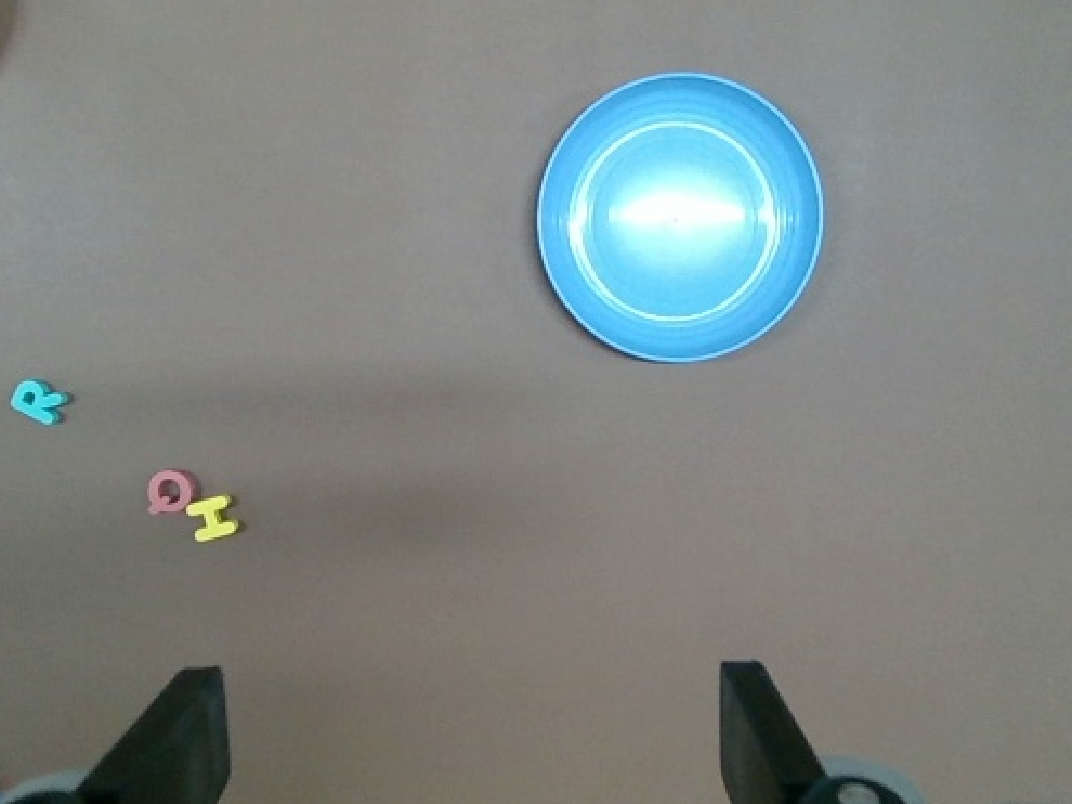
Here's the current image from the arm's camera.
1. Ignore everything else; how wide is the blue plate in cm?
Approx. 20 cm.
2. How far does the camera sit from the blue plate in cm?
Approx. 59 cm.
